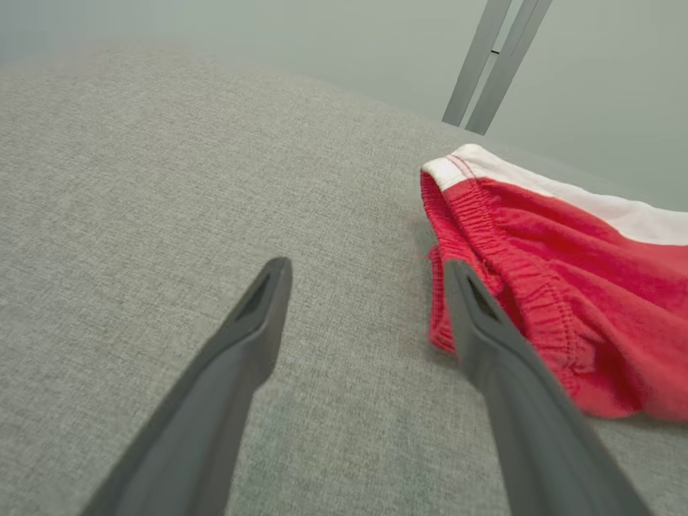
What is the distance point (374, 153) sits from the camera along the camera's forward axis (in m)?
0.280

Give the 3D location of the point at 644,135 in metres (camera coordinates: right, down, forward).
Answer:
(0.477, -0.195, 0.572)

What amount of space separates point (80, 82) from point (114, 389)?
0.259 metres

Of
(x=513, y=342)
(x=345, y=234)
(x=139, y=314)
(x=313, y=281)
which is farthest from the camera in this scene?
(x=345, y=234)

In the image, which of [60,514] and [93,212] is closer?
[60,514]

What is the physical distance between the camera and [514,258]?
168mm

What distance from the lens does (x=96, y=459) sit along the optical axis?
0.128 metres

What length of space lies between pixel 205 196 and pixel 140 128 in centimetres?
8.4

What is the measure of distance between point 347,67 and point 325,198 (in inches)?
18.99

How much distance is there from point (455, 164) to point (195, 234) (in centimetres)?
13.7

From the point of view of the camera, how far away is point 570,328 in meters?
0.149

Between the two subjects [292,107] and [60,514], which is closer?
[60,514]

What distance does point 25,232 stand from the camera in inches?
7.12

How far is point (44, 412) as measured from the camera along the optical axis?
0.440ft

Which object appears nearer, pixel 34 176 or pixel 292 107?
pixel 34 176

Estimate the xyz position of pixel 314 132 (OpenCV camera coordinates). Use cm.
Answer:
(-2.2, -9.4, 28.4)

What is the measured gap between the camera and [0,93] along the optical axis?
26.4 centimetres

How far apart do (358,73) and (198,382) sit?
64.9 centimetres

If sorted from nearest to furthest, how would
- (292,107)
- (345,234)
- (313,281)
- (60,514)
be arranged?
(60,514)
(313,281)
(345,234)
(292,107)

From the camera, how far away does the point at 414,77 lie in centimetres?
60.8

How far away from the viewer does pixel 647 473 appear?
15.1cm

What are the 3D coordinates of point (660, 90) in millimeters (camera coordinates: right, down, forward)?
(466, -247, 525)
